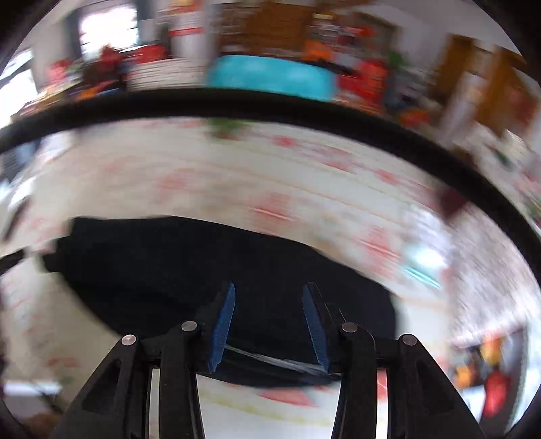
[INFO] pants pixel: (186, 270)
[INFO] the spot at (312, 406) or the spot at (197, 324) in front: The spot at (197, 324).
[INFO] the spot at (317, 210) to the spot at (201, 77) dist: 77.5cm.
